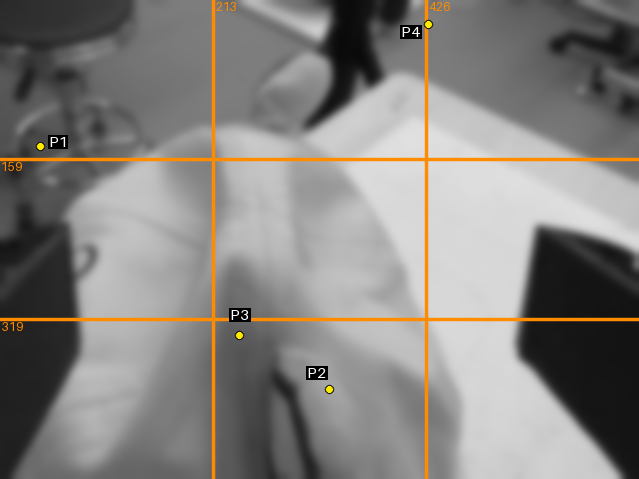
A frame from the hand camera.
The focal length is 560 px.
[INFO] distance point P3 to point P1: 146.4 cm.
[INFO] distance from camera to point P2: 11.2 cm.
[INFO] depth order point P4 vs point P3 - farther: Point P4.
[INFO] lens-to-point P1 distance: 137.4 cm.
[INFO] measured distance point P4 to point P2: 238.8 cm.
